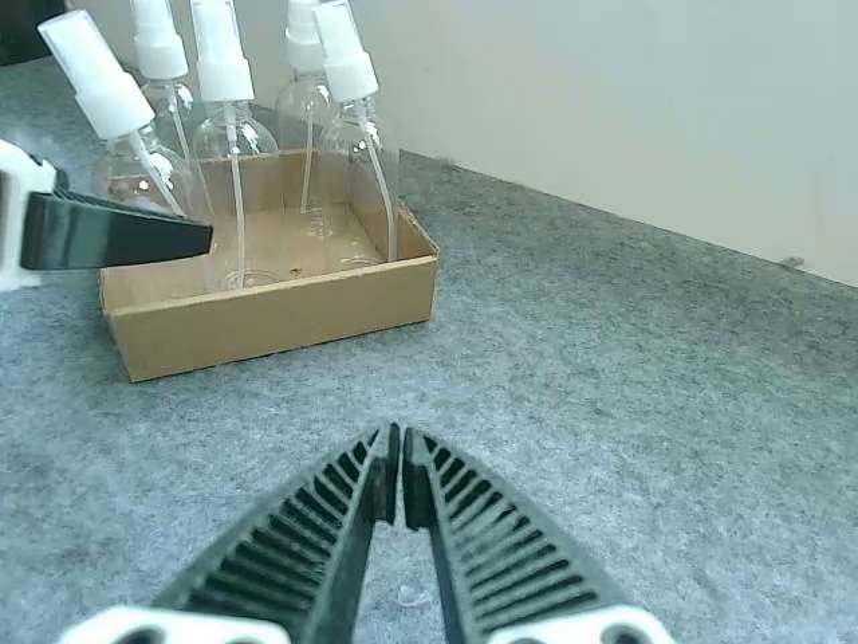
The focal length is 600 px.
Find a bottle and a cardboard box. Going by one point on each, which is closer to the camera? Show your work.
Bottle: at (358, 150), depth ≈ 30.6 cm
Cardboard box: at (170, 328), depth ≈ 26.7 cm
Depths: 26.7 < 30.6
Closer: cardboard box
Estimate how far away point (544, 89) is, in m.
0.43
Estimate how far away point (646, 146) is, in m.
0.42
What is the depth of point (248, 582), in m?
0.08
